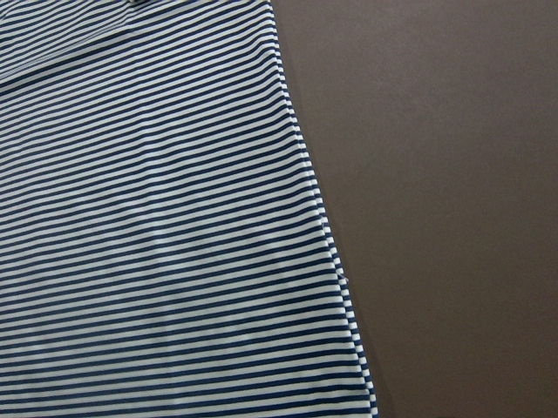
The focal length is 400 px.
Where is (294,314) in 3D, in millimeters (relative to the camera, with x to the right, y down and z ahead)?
(8, 64, 239)

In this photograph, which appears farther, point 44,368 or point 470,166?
point 44,368

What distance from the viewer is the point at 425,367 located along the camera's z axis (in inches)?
8.55

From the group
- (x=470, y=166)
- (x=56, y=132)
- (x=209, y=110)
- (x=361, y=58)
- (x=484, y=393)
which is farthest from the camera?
(x=56, y=132)

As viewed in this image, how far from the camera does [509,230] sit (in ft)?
0.717

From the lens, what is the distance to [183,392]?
247mm

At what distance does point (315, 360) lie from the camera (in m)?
0.230

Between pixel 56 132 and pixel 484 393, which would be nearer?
pixel 484 393

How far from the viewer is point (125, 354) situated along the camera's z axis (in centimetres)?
26.2

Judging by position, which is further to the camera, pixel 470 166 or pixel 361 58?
pixel 361 58

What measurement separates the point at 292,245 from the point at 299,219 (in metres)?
0.017

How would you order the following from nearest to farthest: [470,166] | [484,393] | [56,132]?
[484,393] < [470,166] < [56,132]

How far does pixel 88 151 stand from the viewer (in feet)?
0.990

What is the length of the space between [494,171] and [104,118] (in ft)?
0.881

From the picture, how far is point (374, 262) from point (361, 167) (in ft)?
0.190

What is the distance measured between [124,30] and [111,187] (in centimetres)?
12.4

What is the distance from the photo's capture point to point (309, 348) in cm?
23.3

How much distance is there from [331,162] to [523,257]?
0.118 metres

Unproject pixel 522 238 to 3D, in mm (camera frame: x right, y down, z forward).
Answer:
(130, 16, 216)

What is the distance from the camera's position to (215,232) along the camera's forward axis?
0.262m

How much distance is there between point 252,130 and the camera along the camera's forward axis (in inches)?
10.63

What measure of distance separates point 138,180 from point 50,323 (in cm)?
11.7

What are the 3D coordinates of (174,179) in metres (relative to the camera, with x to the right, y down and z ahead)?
(-0.073, -0.019, 0.278)
